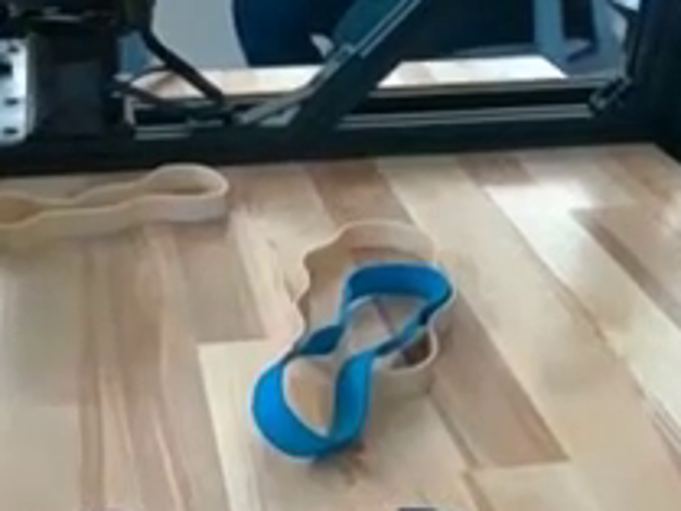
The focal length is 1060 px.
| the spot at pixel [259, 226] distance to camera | 57.9cm |
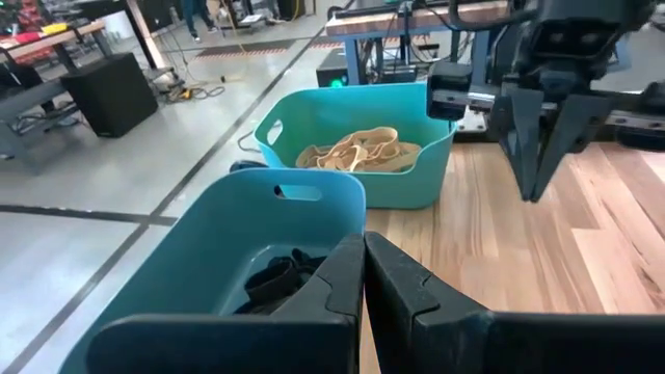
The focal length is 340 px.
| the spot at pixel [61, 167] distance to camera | 270.9cm |
